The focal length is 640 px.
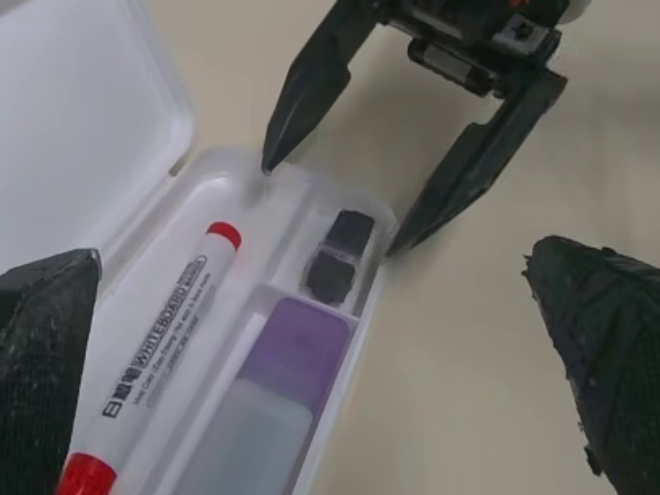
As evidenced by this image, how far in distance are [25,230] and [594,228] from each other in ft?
0.74

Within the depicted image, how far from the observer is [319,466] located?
0.18 metres

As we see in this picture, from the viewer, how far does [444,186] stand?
208 mm

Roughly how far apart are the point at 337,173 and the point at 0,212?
14.0 centimetres

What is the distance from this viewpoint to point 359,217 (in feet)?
0.79

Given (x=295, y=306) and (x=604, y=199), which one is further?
(x=604, y=199)

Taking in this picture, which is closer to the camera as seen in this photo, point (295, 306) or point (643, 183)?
point (295, 306)

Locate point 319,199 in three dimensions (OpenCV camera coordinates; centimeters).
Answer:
(-0.5, -1.9, 26.0)

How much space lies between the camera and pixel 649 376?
0.08m

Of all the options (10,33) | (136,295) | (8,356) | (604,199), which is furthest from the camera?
(604,199)

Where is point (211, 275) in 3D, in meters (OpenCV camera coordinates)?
(-0.041, 0.010, 0.219)

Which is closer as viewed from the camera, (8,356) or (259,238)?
(8,356)

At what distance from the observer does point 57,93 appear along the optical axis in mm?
192

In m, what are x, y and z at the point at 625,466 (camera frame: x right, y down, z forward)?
(0.035, 0.026, 0.082)

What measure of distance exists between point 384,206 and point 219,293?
81mm

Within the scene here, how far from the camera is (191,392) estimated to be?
0.19m

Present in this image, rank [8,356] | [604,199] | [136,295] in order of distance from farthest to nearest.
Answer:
[604,199] → [136,295] → [8,356]

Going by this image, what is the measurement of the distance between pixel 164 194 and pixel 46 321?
165 millimetres

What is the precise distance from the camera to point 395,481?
0.19 meters

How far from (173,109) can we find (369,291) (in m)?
0.10

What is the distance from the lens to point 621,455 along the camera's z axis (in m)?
0.08

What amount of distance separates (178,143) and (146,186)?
2.3 centimetres

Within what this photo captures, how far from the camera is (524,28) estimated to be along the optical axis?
8.32 inches
